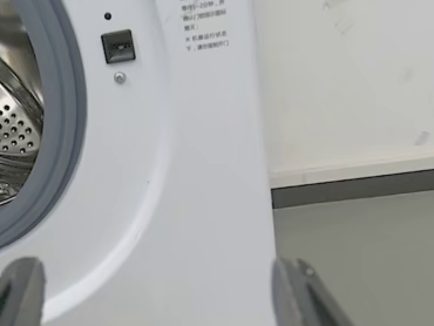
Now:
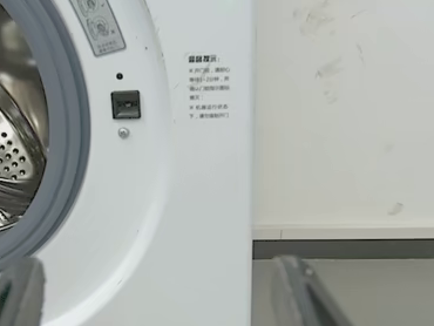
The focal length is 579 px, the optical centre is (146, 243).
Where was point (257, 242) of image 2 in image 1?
[276, 189]
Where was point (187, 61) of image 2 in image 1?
out of view
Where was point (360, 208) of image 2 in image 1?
[384, 142]
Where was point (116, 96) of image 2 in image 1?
[107, 39]
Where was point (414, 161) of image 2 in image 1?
out of view
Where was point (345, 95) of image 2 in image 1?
[356, 24]
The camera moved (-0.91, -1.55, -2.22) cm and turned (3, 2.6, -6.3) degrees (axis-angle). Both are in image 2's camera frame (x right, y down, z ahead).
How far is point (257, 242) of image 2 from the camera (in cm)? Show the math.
In image 1: (276, 189)
Lens distortion: small
Corrected for the turn = (276, 189) rotated by (-3, -2.6, 6.3) degrees = (252, 233)
Disparity in y = 233 − 242 = -9 px, too small to triangulate
Estimated depth ≈ 114.8 cm
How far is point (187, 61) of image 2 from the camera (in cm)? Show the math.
In image 1: out of view, so can't triangulate
Estimated depth ≈ 41.7 cm
